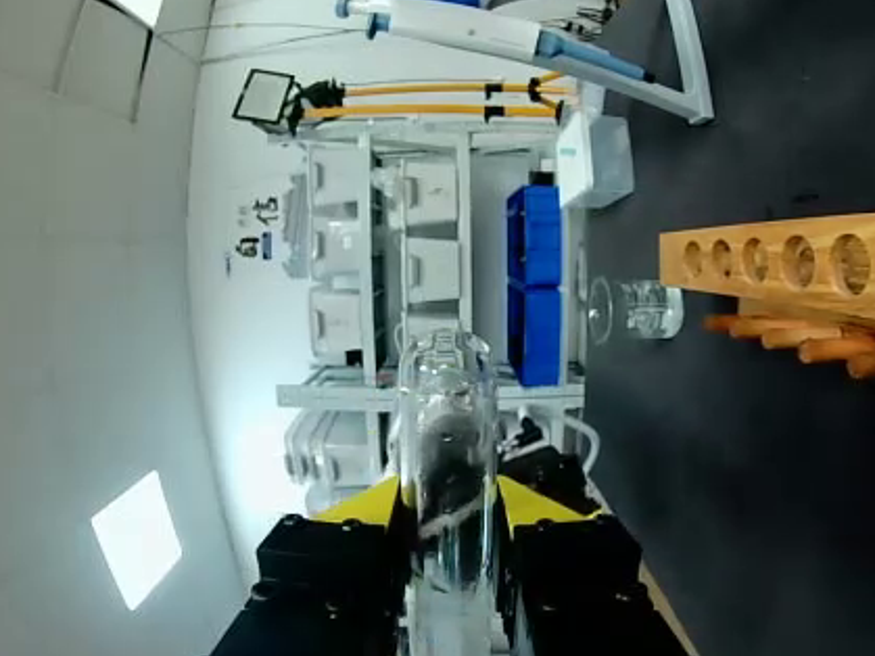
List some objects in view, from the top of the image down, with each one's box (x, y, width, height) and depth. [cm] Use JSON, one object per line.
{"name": "white plastic container", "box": [555, 111, 80, 98], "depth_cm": 48.5}
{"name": "white plastic container", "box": [309, 153, 54, 56], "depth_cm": 179.5}
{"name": "white plastic container", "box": [388, 161, 69, 69], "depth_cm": 173.2}
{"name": "blue plastic bin", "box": [505, 186, 57, 102], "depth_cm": 171.1}
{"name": "white plastic container", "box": [309, 217, 56, 63], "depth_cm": 184.8}
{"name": "white plastic container", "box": [405, 238, 57, 65], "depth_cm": 176.2}
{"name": "clear glass beaker", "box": [587, 276, 98, 69], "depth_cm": 38.5}
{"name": "blue plastic bin", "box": [507, 282, 55, 104], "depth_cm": 178.6}
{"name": "white plastic container", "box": [309, 286, 56, 78], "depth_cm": 185.8}
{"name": "white plastic container", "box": [309, 412, 67, 75], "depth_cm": 195.2}

